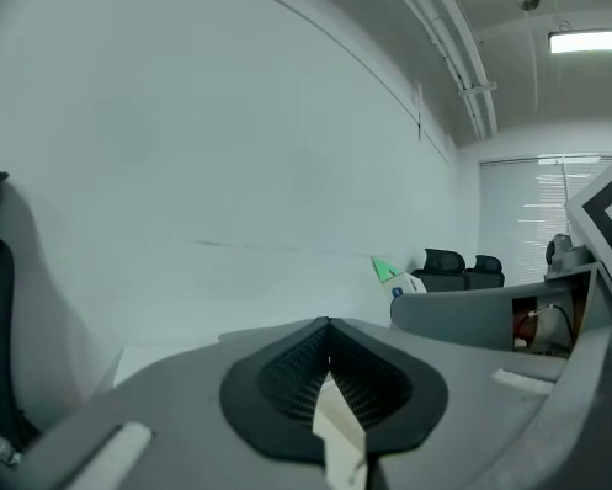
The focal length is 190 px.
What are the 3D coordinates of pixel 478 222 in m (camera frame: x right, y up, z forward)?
(2.208, 0.258, 1.788)

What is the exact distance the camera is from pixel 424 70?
1335 mm

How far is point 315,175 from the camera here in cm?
69.6

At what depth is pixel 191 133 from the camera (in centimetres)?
44.3

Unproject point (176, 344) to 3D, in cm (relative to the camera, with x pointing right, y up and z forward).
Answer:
(-39.2, -29.9, 48.1)

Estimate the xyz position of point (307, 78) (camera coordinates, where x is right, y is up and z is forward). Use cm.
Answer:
(-1.6, 69.7, 60.9)

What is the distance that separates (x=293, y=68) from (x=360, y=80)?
1.501ft

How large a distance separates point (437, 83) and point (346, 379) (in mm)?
3152

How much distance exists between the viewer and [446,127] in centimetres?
168.5

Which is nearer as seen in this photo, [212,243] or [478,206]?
[212,243]

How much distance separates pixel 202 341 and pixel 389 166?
1211 mm

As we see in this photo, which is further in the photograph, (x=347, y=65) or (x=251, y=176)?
(x=347, y=65)

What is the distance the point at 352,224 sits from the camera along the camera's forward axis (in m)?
0.839

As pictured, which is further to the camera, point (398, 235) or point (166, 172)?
point (398, 235)

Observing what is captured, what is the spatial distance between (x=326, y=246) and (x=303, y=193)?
0.781 ft

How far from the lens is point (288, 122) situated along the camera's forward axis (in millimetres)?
603

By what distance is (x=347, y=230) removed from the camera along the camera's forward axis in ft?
2.696

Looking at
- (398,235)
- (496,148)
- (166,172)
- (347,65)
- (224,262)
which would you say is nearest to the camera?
(166,172)

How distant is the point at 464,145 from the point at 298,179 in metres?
2.877

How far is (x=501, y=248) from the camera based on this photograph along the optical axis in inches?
61.54

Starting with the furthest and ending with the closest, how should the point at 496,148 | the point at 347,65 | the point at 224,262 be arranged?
the point at 496,148
the point at 347,65
the point at 224,262

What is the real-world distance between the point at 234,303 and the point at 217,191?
347 millimetres

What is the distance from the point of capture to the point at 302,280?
2.326 feet
